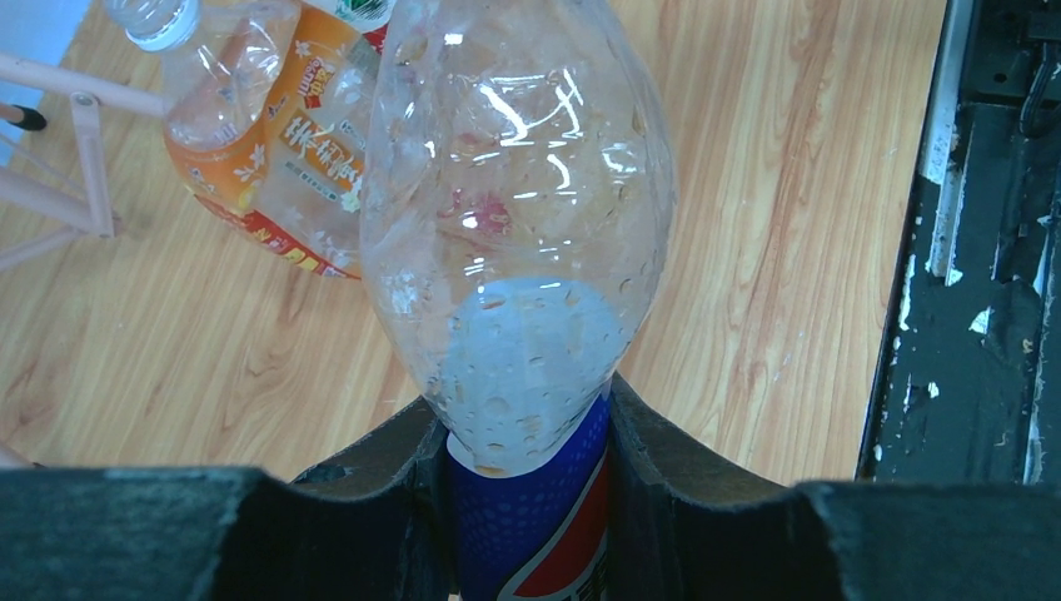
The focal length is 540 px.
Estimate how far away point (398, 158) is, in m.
0.073
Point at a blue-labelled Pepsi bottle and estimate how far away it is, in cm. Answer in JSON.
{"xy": [521, 190], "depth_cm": 6.7}
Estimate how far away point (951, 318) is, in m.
0.280
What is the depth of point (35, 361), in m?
0.416
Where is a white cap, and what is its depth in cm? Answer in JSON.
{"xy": [178, 30], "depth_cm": 20.3}
